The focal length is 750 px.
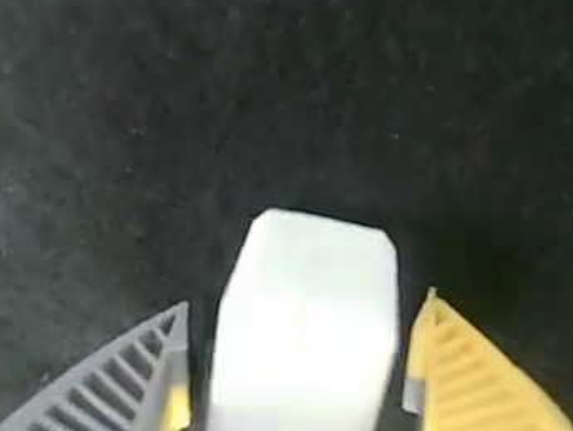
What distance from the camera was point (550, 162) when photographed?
11.7 cm

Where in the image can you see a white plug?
(294, 403)

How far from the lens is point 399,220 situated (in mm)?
120

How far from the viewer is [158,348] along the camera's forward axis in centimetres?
11.4

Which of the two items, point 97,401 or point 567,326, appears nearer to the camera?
point 97,401

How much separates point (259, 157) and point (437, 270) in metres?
0.034

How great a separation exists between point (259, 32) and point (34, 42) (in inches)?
1.36

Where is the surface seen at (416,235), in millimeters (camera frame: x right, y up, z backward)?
(20, -3, -121)

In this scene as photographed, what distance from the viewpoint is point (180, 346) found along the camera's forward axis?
114 millimetres

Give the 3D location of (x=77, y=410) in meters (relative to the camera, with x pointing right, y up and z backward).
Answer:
(-0.028, -0.026, -0.099)

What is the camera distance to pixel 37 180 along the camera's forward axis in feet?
0.393

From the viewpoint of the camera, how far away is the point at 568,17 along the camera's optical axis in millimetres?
110

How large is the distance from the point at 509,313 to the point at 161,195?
59 mm

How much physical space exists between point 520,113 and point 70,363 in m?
0.085

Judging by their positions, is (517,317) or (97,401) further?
(517,317)

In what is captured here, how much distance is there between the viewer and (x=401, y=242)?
0.121 m

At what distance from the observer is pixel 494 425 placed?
9.8 centimetres
